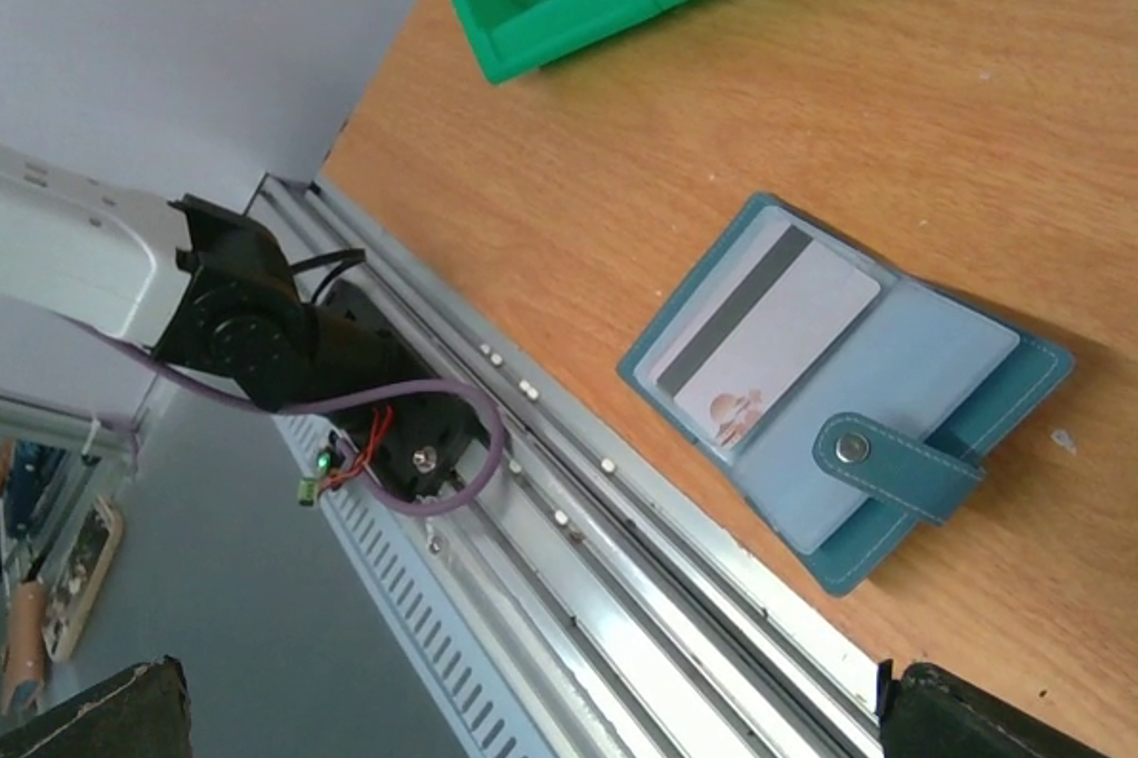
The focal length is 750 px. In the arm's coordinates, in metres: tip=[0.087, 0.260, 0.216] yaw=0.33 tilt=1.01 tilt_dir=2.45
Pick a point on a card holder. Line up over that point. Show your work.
Card holder: at (869, 447)
Where the gripper would land: (939, 712)
Gap right in the image: about 0.004 m
Gap up in the image: about 0.078 m
Image right, in the arm's axes = (cos(yaw), sin(yaw)) = (cos(0.33), sin(0.33)) = (0.946, 0.324)
Image up, in the arm's axes = (-sin(yaw), cos(yaw)) = (-0.324, 0.946)
Move = gap right * image right + gap up * image up = 0.004 * (0.946, 0.324) + 0.078 * (-0.324, 0.946) = (-0.021, 0.075) m
Target = tip + move = (0.087, 0.260) + (-0.021, 0.075) = (0.066, 0.335) m
Distance to move = sqrt((-0.021)^2 + 0.075^2) = 0.078 m
Lined up already (within 0.02 m)? 0.078 >= 0.02, so no
